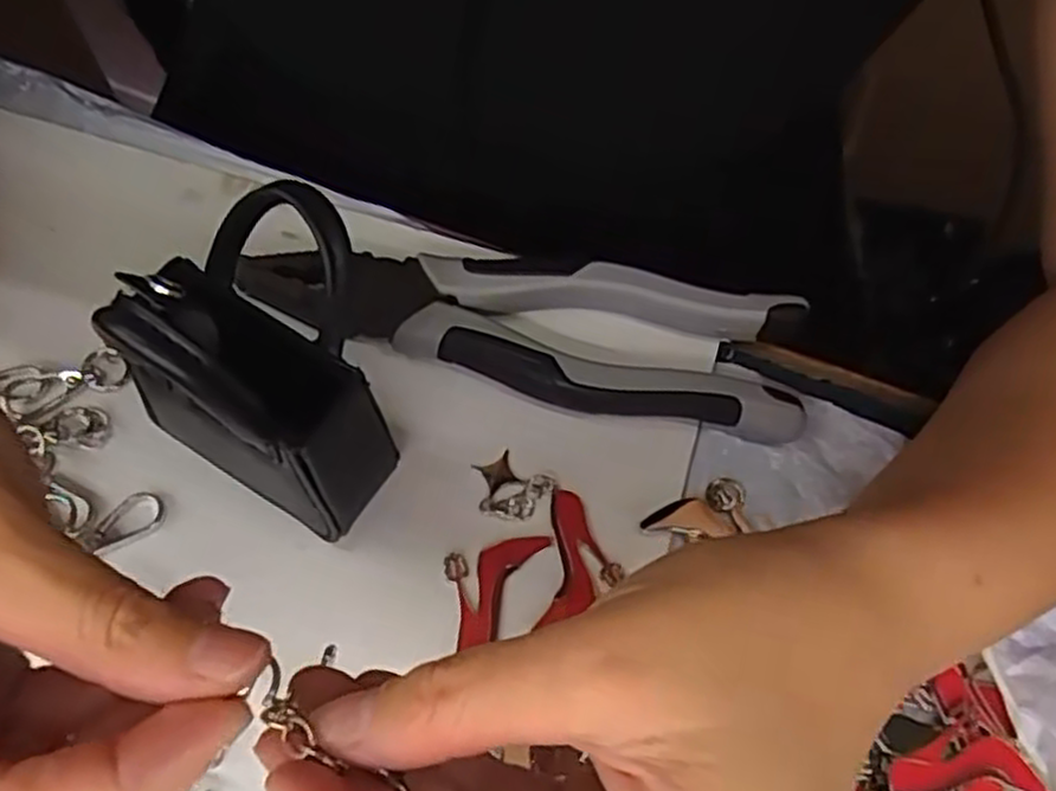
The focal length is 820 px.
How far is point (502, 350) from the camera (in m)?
0.277
